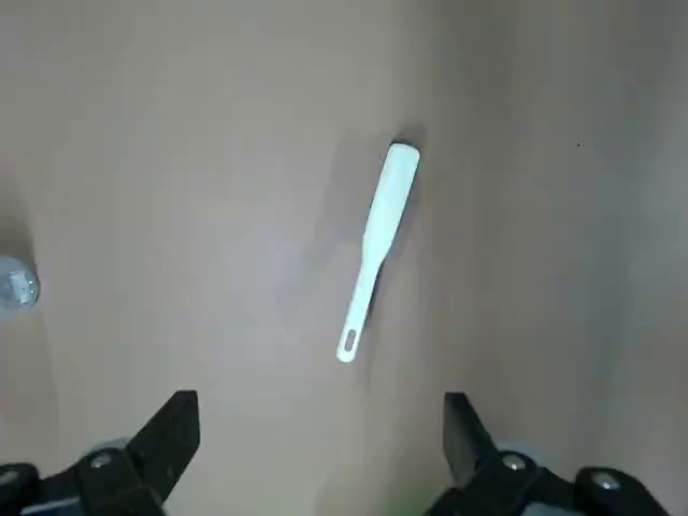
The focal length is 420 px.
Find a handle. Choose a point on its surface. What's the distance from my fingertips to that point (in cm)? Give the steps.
Where the fingertips would meet: at (323, 399), depth ≈ 15.6 cm
Handle: at (347, 348), depth ≈ 53.9 cm
Forward = object depth - fingertip depth = 53.9 - 15.6 = 38.3 cm
Right of the fingertips ≈ 1.1 cm
Down from the fingertips ≈ 5.9 cm
Distance = √(forward² + right² + down²) = √(38.3² + 1.1² + 5.9²) = 38.8 cm
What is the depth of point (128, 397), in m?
0.64
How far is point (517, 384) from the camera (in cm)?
61.0
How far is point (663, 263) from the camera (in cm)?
56.5
